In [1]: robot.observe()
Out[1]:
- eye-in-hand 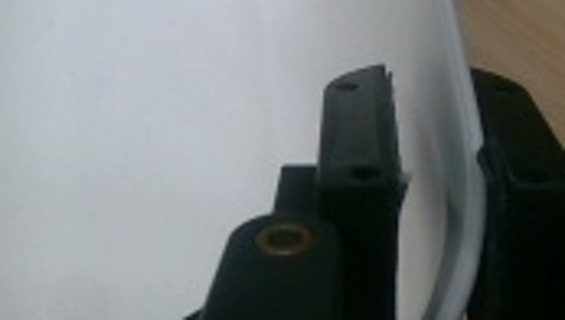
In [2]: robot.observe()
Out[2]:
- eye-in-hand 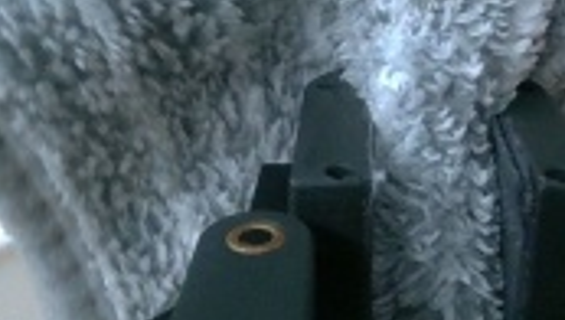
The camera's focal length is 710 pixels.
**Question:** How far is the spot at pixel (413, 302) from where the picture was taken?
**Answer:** around 8.6 centimetres

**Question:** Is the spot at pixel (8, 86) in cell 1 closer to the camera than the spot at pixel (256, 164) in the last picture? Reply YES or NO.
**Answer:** NO

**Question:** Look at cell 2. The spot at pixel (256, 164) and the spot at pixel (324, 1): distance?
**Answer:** around 2.4 centimetres

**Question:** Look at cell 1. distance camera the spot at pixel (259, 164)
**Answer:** around 22.6 centimetres

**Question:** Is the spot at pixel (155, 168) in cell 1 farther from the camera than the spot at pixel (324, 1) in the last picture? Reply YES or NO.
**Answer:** YES

